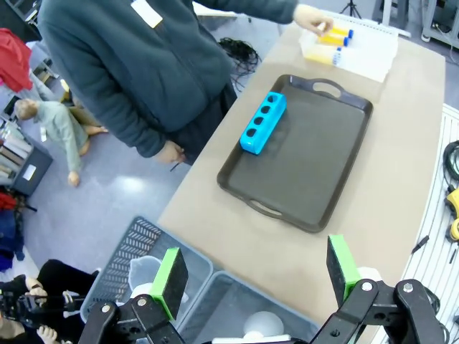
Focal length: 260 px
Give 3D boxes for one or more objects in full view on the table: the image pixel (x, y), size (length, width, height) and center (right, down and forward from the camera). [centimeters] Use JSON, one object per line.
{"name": "dark brown tray", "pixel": [298, 178], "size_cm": [42.4, 28.4, 1.7], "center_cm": [18.8, -8.4, 64.4]}

